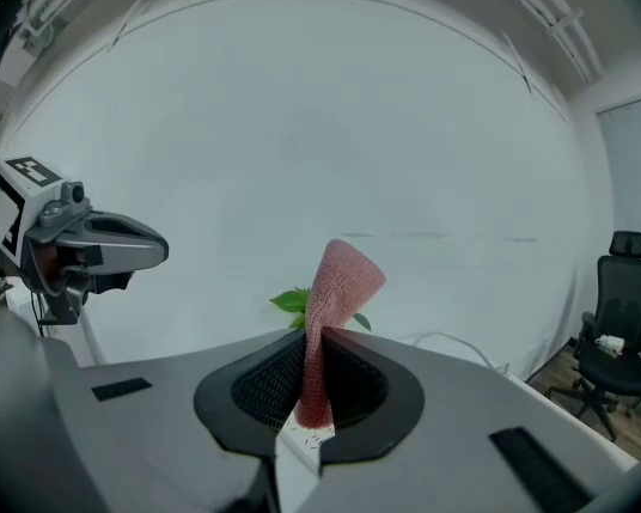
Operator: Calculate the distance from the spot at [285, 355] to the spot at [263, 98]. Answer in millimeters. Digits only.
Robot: 596
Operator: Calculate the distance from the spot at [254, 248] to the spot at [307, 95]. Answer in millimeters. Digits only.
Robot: 461
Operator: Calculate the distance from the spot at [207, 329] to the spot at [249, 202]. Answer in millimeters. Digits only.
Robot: 385
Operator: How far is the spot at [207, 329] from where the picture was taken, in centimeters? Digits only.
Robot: 46.8
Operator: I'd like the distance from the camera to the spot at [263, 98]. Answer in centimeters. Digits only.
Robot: 38.7
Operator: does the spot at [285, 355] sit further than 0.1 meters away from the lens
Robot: no
